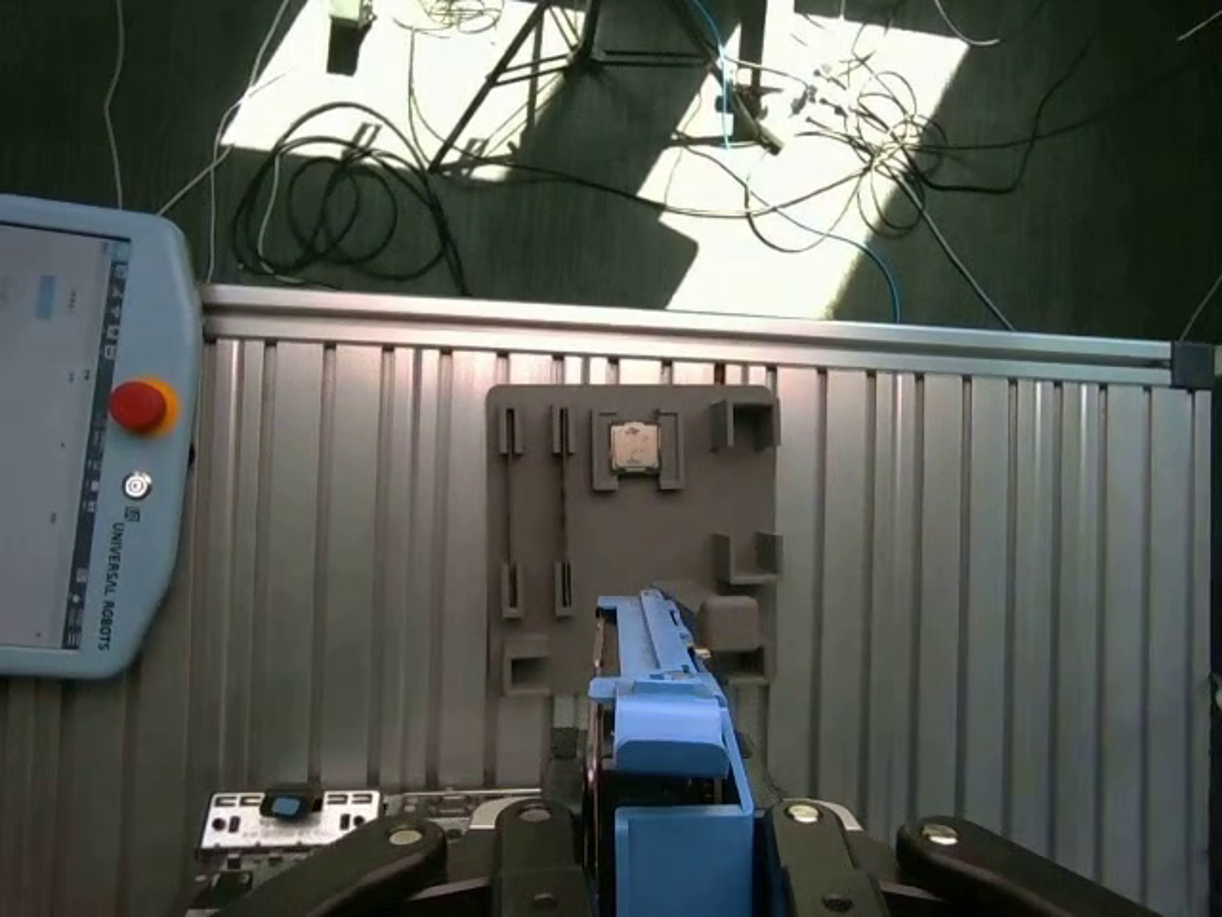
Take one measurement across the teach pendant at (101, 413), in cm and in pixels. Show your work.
Actual size ≈ 29.5 cm
Opposite edges: (101, 209), (101, 677)
Size in pixels = 677 - 209 = 468 px
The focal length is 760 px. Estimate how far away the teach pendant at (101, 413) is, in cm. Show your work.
Distance = focal length × actual size / size in pixels = 760 × 29.5 / 468 = 47.9 cm
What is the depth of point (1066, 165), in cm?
153.2
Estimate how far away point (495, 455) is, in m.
0.531
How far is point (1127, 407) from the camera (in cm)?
60.9
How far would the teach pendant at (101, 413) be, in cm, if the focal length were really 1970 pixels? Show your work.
Distance = focal length × actual size / size in pixels = 1970 × 29.5 / 468 = 124.2 cm
